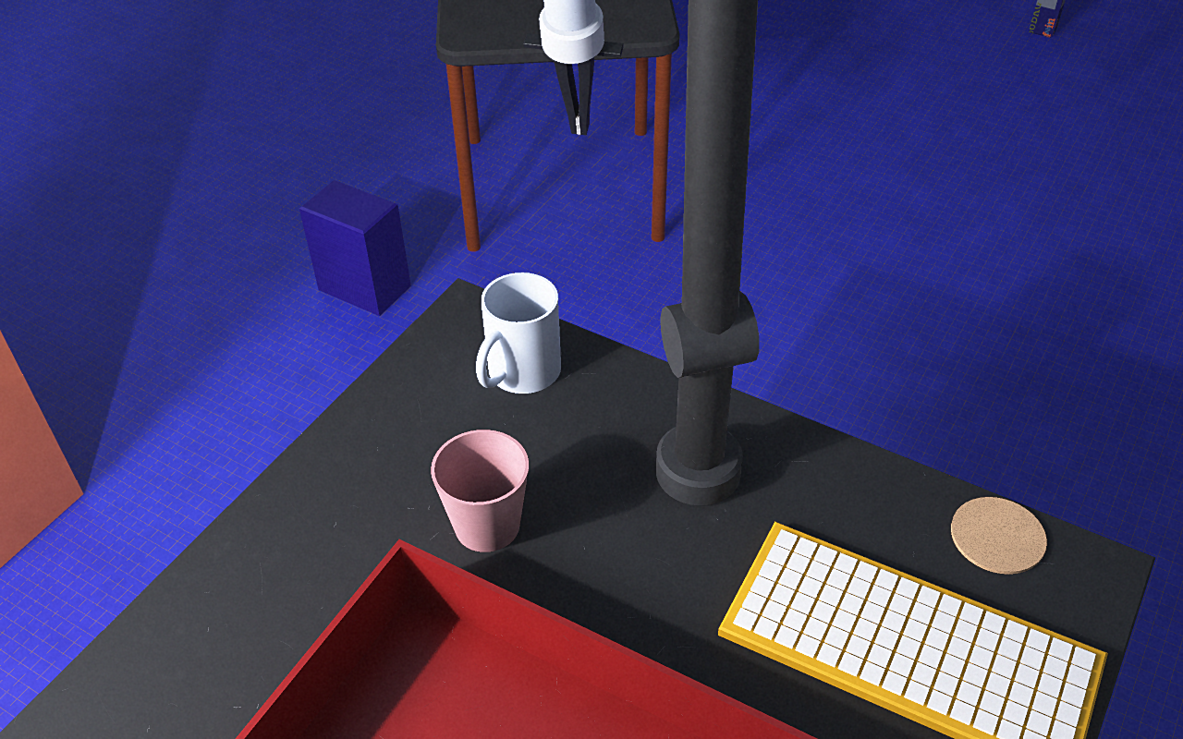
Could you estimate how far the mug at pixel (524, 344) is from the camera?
1.194 m

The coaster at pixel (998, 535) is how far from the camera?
1.105 m

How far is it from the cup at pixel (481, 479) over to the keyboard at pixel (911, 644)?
0.413 m

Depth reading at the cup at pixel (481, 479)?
1.126 m

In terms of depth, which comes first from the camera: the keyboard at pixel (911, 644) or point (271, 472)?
the keyboard at pixel (911, 644)

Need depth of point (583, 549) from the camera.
1.106 m

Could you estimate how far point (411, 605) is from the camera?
1.062 m

